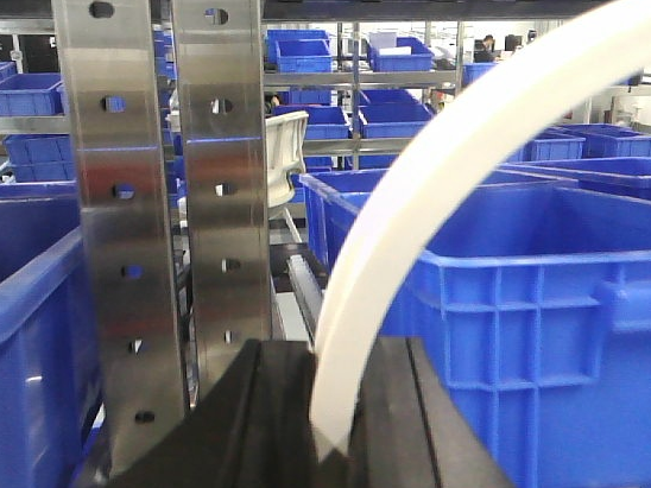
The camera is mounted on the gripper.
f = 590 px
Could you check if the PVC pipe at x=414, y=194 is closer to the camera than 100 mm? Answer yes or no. yes
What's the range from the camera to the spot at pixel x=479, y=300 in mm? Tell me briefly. 349 mm from the camera.
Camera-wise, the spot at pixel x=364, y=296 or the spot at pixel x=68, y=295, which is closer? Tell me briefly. The closer one is the spot at pixel x=364, y=296.
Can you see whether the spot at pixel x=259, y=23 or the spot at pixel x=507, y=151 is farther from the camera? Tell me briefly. The spot at pixel x=259, y=23 is farther.
